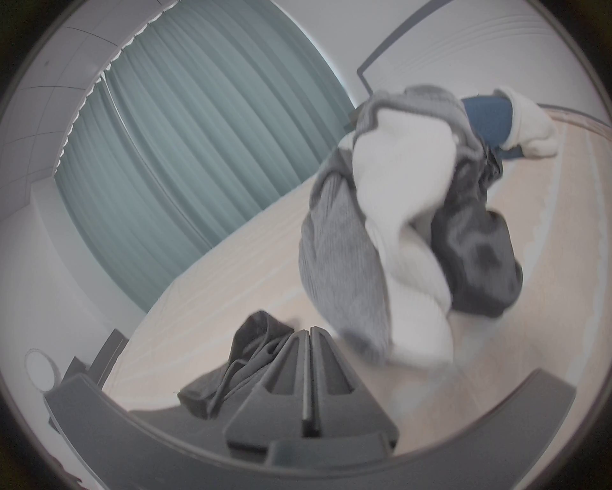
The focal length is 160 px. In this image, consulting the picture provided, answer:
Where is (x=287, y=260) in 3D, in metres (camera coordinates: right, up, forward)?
(-0.029, -0.025, 0.279)

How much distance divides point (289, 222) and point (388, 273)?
0.389 meters

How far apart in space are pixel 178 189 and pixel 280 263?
1.458m

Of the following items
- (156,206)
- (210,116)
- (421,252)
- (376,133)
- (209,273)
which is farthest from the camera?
(156,206)

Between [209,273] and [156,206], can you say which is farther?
[156,206]

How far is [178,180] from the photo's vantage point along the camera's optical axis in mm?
1128

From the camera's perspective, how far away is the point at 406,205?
6.5 cm

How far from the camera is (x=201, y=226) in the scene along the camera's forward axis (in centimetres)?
132.6

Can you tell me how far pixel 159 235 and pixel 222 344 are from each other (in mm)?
1721

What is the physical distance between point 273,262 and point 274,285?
75 millimetres

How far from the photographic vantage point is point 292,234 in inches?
14.24

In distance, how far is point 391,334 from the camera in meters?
0.083

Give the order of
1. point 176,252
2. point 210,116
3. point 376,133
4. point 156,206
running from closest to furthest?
point 376,133, point 210,116, point 156,206, point 176,252

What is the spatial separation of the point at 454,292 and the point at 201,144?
156.9cm

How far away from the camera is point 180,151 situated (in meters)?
1.034

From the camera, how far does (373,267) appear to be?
0.091m

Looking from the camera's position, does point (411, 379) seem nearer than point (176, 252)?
Yes

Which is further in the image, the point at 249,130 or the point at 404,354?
the point at 249,130

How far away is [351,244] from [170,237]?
1.801 metres

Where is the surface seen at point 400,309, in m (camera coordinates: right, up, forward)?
(0.054, -0.036, 0.082)

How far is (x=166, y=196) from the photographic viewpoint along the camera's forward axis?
3.799 feet

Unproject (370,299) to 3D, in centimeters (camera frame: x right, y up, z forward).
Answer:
(3.8, -3.1, 8.9)

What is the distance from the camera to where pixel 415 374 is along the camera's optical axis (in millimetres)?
72
